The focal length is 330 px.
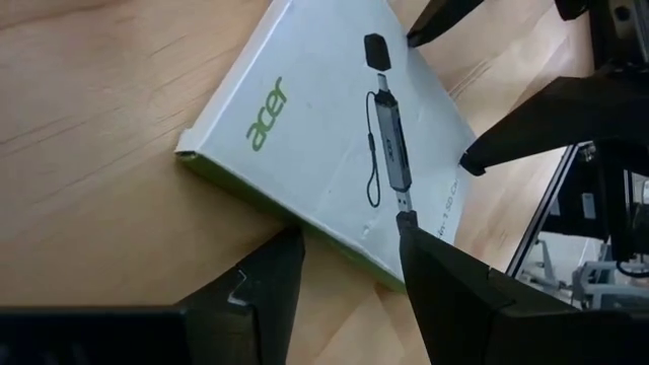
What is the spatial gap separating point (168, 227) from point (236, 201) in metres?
0.019

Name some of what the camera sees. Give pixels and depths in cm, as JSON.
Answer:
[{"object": "flat white box", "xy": [335, 133], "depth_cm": 10.4}]

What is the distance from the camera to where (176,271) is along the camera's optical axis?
0.087 meters

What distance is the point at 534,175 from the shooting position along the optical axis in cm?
24.9

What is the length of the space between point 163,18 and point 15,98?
0.123 ft

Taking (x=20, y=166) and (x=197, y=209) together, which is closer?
(x=20, y=166)

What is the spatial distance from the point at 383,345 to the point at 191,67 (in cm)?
12.8

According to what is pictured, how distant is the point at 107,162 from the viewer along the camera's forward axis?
3.02 inches

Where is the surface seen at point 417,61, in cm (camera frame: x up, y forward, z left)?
(5.2, 13.8, -3.8)

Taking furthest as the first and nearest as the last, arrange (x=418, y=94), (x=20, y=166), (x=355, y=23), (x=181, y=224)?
(x=418, y=94) → (x=355, y=23) → (x=181, y=224) → (x=20, y=166)

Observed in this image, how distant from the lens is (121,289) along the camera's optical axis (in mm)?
79

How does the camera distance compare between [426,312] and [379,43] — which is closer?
[426,312]

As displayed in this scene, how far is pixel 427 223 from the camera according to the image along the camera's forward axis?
0.439 feet

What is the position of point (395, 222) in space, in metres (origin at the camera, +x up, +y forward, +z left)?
(-0.014, 0.121, -0.025)

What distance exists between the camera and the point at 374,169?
115 millimetres

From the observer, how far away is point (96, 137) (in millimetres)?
75

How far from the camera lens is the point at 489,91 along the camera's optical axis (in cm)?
20.1

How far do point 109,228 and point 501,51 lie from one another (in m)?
0.235
